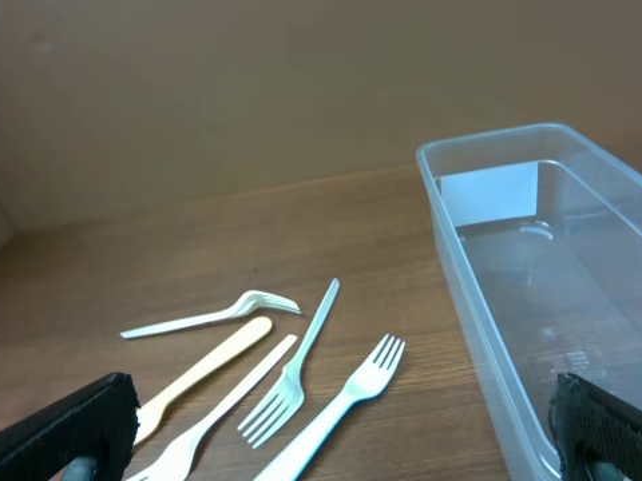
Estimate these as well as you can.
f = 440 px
What's the approach distance from the fingertips to the white handle at (x=252, y=333)?

8.8 inches

Is the white handle at (x=252, y=333) leftwards compared to the claw?

Yes

